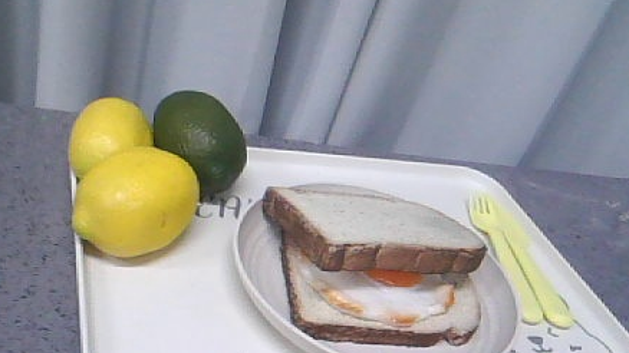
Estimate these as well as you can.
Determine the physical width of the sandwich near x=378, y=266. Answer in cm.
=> Around 12.5 centimetres across.
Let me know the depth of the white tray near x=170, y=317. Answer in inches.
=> Maybe 16.4 inches.
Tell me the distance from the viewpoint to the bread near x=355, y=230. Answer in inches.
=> That's 17.4 inches.
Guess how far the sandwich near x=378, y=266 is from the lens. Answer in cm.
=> Approximately 43.0 centimetres.
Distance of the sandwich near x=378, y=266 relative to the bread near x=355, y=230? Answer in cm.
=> About 2.8 centimetres, straight-line.
